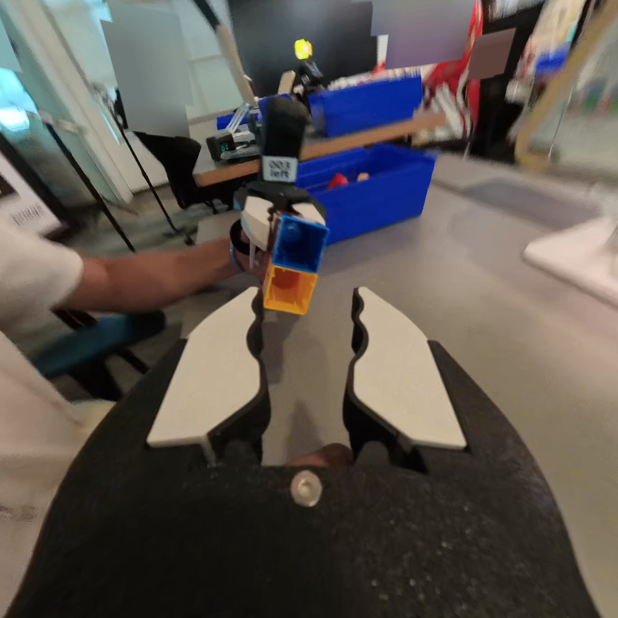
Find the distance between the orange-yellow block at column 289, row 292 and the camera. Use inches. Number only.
7.6
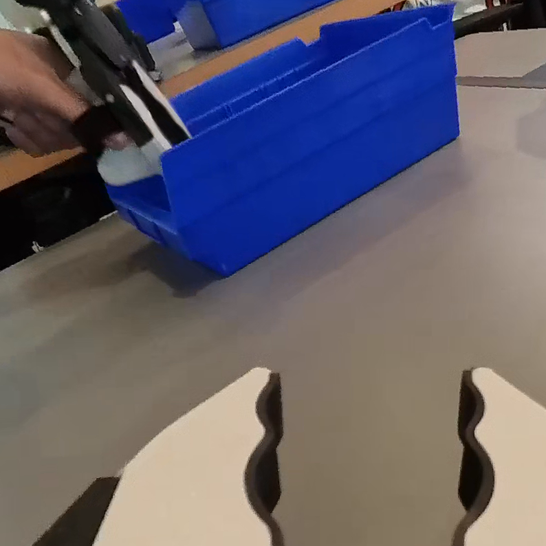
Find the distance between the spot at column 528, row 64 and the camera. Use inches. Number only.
26.1
